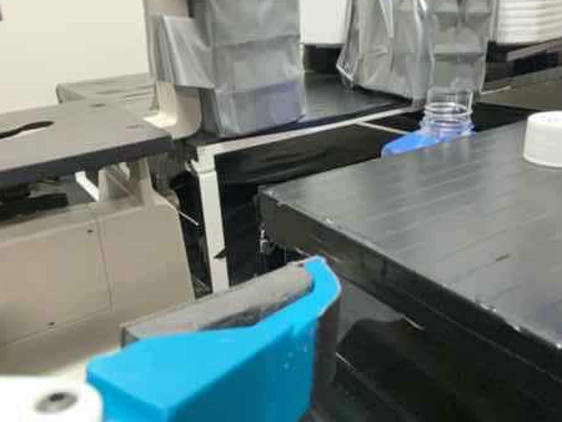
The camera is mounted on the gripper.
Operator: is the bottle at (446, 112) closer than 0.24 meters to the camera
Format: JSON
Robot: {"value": false}
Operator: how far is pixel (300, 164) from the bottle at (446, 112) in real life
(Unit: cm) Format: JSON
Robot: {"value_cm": 47.8}
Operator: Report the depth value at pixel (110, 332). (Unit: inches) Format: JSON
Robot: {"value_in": 15.9}
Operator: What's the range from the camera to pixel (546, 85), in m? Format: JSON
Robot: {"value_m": 0.684}
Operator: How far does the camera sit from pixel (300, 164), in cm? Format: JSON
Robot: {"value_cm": 88.0}
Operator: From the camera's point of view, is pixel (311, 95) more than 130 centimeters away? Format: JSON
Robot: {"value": false}
